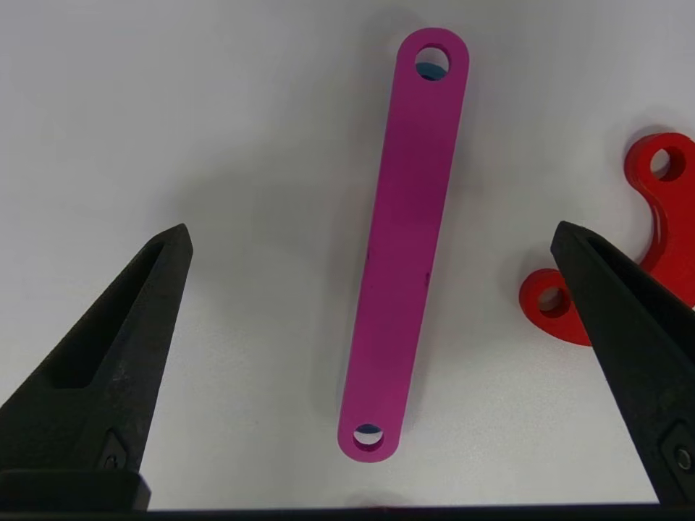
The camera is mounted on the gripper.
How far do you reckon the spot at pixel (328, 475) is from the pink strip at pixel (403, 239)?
90 mm
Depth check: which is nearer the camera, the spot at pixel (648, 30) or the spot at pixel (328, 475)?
the spot at pixel (648, 30)
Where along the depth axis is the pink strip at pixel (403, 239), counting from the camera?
139 mm
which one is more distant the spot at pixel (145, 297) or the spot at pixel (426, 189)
the spot at pixel (426, 189)
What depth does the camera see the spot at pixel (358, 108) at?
144 mm
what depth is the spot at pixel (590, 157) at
145 mm
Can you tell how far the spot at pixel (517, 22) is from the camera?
139 mm
